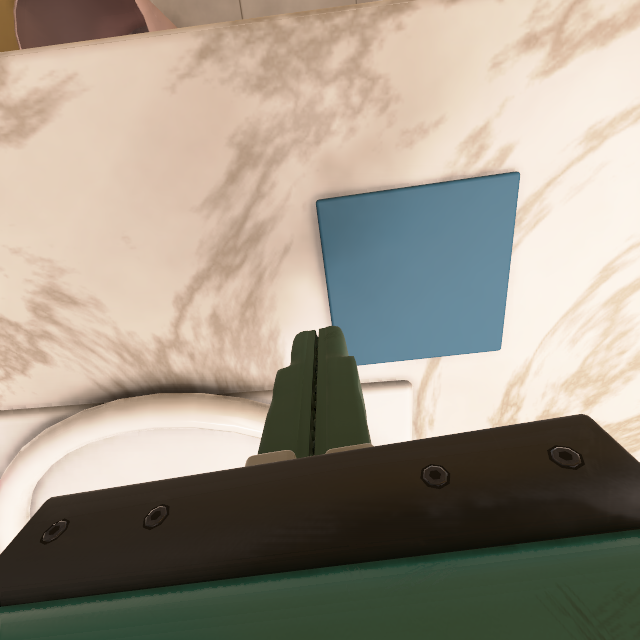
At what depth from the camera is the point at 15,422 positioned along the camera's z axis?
9.53 inches

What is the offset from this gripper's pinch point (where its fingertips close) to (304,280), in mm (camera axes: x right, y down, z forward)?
(-10, -37, 50)

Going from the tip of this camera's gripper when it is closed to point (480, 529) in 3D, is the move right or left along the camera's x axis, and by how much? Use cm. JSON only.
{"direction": "right", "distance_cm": 2.2}

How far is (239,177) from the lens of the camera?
0.18 m

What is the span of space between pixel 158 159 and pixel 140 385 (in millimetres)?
154

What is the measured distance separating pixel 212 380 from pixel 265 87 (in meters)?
0.18

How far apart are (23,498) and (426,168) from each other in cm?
37.7

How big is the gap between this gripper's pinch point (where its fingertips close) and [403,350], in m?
0.09

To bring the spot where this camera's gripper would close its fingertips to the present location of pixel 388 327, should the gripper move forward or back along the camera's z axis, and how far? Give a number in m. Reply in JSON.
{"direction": "forward", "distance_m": 0.057}

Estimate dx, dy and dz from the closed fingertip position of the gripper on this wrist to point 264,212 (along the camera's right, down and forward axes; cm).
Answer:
(-3.3, -7.4, 3.3)

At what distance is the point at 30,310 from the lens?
213 mm

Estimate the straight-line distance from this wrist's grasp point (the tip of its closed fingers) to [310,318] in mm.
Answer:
62

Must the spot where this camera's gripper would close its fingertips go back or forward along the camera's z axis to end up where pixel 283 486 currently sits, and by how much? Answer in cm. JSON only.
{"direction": "back", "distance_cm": 9.3}

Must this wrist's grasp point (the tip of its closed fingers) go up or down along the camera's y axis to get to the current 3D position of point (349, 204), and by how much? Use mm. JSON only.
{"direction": "up", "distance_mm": 76}

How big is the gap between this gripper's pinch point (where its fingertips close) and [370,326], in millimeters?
66

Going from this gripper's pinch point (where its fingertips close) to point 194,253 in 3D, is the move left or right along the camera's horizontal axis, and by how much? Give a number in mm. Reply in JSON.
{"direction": "left", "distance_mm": 76}

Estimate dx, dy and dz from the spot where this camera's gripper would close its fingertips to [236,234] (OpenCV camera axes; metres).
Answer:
(-0.050, -0.063, 0.039)

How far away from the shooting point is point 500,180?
0.566 feet

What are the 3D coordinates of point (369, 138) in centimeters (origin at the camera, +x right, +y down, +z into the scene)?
(2.6, -9.5, 16.9)

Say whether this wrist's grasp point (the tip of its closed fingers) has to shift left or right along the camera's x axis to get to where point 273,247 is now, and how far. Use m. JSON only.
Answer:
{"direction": "left", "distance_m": 0.029}
